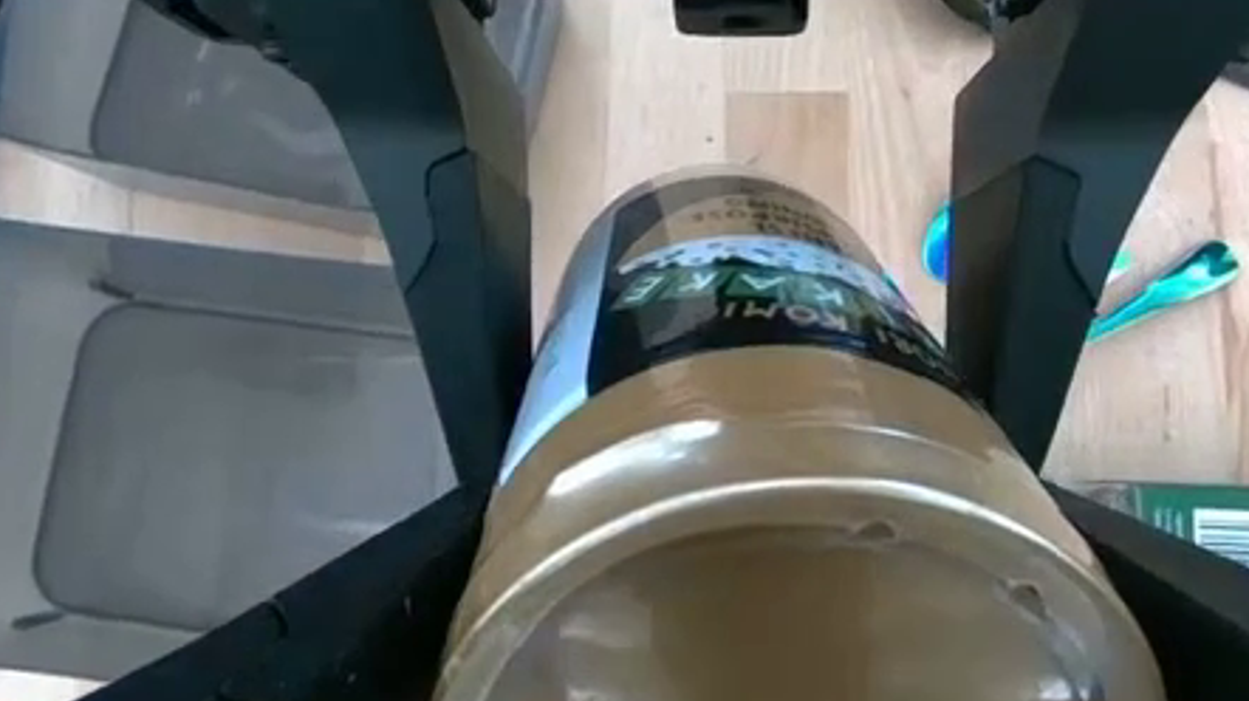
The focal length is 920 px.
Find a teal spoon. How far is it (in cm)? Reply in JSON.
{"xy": [1205, 269], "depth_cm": 33.7}
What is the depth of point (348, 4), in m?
0.104
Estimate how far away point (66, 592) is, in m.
0.336
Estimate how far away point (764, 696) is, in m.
0.066
